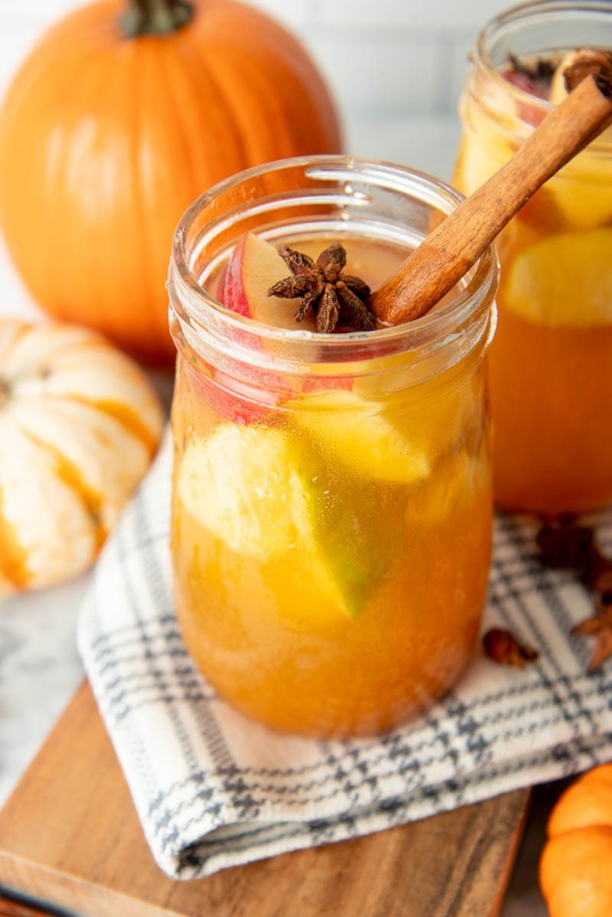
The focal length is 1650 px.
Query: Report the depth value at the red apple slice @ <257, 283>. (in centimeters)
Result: Around 39.7 cm
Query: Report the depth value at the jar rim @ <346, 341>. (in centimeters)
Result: Around 37.0 cm
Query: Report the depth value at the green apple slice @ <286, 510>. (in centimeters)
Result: Around 39.8 cm
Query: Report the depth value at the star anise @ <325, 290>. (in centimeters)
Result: Around 39.3 cm
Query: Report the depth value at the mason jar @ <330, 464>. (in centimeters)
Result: Around 39.1 cm
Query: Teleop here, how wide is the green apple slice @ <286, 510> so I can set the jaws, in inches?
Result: Around 1.1 in
